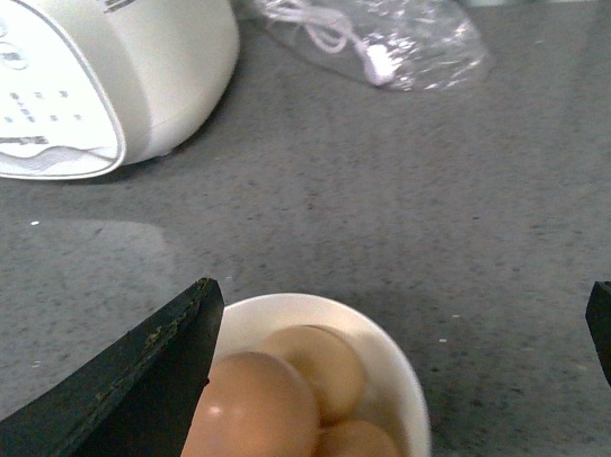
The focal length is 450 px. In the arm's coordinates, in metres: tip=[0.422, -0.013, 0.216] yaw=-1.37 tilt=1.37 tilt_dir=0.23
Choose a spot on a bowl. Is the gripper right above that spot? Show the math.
Bowl: pixel (395, 377)
Spot straight below the gripper: (408, 443)
Error right in the picture ~ -0.003 m
Error up in the picture ~ 0.024 m
Picture right, in the arm's axes = (cos(yaw), sin(yaw)) = (cos(-1.37), sin(-1.37)) = (0.199, -0.980)
Picture up, in the arm's axes = (-sin(yaw), cos(yaw)) = (0.980, 0.199)
Move = error right * picture right + error up * picture up = -0.003 * (0.199, -0.980) + 0.024 * (0.980, 0.199) = (0.023, 0.008) m
Target = tip + move = (0.422, -0.013) + (0.023, 0.008) = (0.445, -0.005) m
Distance to move = sqrt(0.023**2 + 0.008**2) = 0.024 m
Lined up (within 0.02 m)? 0.024 >= 0.02, so no
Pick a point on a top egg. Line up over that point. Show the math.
Top egg: pixel (254, 412)
Spot straight below the gripper: (408, 443)
Error right in the picture ~ -0.046 m
Error up in the picture ~ -0.004 m
Picture right, in the arm's axes = (cos(yaw), sin(yaw)) = (cos(-1.37), sin(-1.37)) = (0.199, -0.980)
Picture up, in the arm's axes = (-sin(yaw), cos(yaw)) = (0.980, 0.199)
Move = error right * picture right + error up * picture up = -0.046 * (0.199, -0.980) + (-0.004) * (0.980, 0.199) = (-0.013, 0.044) m
Target = tip + move = (0.422, -0.013) + (-0.013, 0.044) = (0.409, 0.031) m
Distance to move = sqrt((-0.013)**2 + 0.044**2) = 0.046 m
Lined up before the move (within 0.02 m)? 0.046 >= 0.02, so no
